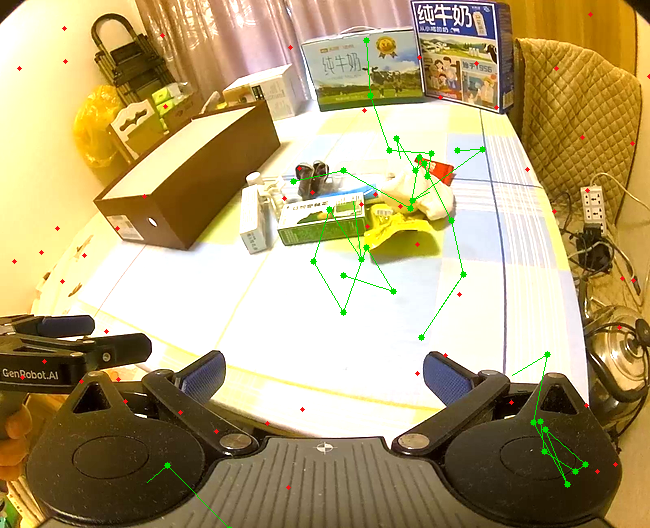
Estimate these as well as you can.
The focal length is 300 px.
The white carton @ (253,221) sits 39.7 centimeters from the camera.
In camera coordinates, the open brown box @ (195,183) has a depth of 44.6 centimeters.
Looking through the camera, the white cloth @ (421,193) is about 34.9 centimeters away.
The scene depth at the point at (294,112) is 74.0 centimeters.
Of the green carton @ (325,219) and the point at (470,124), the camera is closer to the green carton @ (325,219).
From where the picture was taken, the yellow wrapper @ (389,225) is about 35.2 centimeters away.
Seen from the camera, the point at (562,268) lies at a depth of 27.9 centimeters.
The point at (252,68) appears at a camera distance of 150.3 centimeters.
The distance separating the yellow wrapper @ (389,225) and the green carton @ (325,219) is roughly 8.0 centimeters.
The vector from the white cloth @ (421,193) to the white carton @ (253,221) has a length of 22.0 centimeters.
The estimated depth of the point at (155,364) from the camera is 32.5 centimeters.
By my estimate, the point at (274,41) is 133.6 centimeters from the camera.
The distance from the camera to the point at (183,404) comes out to 6.9 centimeters.
